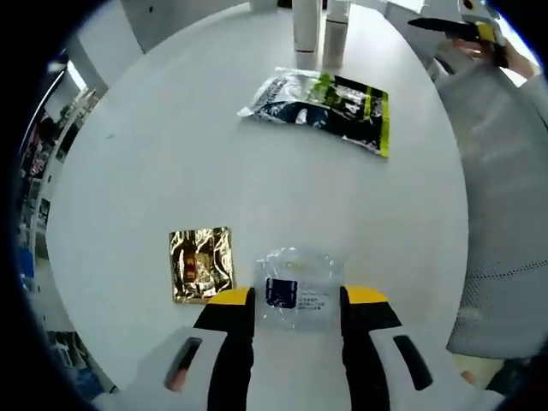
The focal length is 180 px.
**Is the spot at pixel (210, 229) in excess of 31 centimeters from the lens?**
no

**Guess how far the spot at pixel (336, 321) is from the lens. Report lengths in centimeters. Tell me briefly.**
The z-distance from the camera to the spot at pixel (336, 321) is 11.7 centimeters.

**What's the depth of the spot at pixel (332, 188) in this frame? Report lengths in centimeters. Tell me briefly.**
The spot at pixel (332, 188) lies at roughly 14.6 centimeters from the camera.

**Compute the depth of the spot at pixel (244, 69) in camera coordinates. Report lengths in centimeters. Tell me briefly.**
Along the camera's viewing axis, the spot at pixel (244, 69) is 20.6 centimeters out.

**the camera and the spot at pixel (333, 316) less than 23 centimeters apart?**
yes

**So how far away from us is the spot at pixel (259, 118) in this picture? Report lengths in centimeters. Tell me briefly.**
The depth of the spot at pixel (259, 118) is 16.9 centimeters.

